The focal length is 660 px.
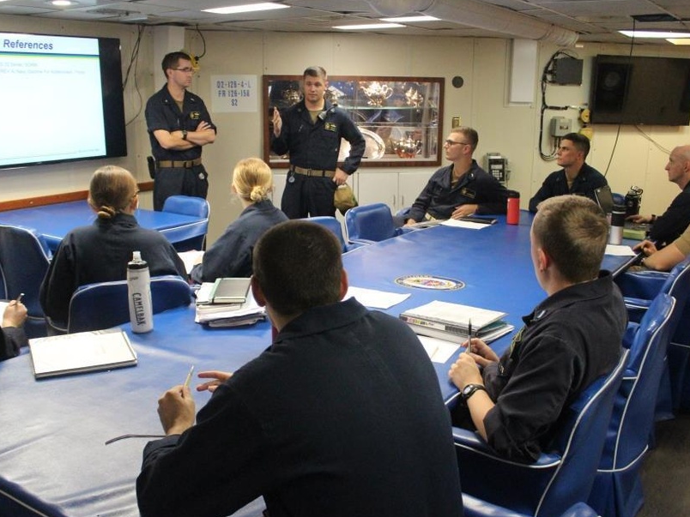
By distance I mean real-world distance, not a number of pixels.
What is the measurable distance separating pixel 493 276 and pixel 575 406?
1.46 m

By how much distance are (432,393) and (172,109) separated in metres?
4.72

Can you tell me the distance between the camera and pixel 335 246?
1.33 meters

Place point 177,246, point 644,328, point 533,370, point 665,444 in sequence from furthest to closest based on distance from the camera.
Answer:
point 177,246 → point 665,444 → point 644,328 → point 533,370

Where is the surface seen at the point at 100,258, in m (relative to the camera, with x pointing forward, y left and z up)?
(2.75, 1.01, 0.00)

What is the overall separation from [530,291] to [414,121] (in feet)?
14.4

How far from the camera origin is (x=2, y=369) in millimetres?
1911

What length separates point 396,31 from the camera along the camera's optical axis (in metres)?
6.42

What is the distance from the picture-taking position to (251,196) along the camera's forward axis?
10.8 feet

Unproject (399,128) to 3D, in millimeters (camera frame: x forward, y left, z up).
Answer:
(6932, -570, 1361)

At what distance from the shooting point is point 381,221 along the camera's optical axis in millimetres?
4501

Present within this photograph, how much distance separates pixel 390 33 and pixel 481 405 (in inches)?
215

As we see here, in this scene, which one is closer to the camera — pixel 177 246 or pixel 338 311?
pixel 338 311

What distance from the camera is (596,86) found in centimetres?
760

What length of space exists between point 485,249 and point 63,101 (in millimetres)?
3709

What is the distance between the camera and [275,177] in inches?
264

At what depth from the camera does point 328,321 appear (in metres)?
1.23

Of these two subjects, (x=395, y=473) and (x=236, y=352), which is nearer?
(x=395, y=473)

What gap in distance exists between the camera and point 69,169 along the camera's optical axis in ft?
18.6

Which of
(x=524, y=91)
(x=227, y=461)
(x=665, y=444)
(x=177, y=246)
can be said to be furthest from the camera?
(x=524, y=91)

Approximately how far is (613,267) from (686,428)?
0.93 m

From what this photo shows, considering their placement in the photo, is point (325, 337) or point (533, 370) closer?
point (325, 337)

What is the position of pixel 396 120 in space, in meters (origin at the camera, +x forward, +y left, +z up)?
(6.92, -0.54, 1.44)
